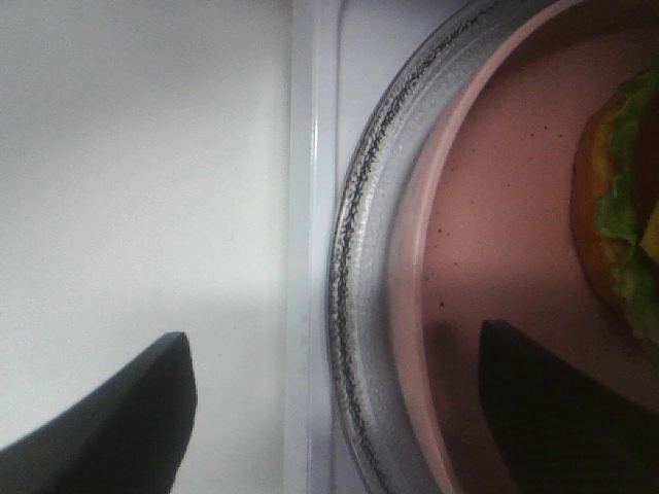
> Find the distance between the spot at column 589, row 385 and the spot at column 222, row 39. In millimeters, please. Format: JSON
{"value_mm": 172}
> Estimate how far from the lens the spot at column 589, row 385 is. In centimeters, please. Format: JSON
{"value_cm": 8.9}
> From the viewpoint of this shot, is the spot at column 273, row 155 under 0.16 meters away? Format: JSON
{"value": false}
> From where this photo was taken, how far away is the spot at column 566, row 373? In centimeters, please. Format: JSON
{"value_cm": 9.3}
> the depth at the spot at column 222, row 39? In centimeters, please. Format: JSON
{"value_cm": 19.9}
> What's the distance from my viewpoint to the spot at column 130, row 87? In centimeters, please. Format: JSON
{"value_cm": 18.9}
